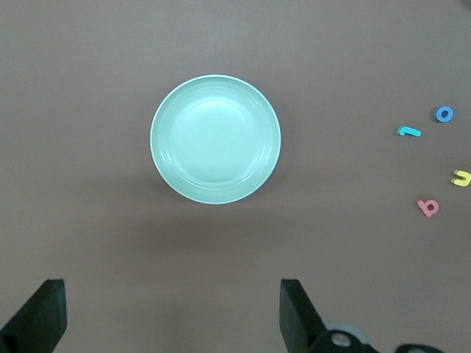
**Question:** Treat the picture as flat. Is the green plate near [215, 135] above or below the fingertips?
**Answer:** above

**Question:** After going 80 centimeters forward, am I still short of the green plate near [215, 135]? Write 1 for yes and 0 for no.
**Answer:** 0

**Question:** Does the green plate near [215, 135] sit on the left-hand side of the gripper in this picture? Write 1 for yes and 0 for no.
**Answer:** 0

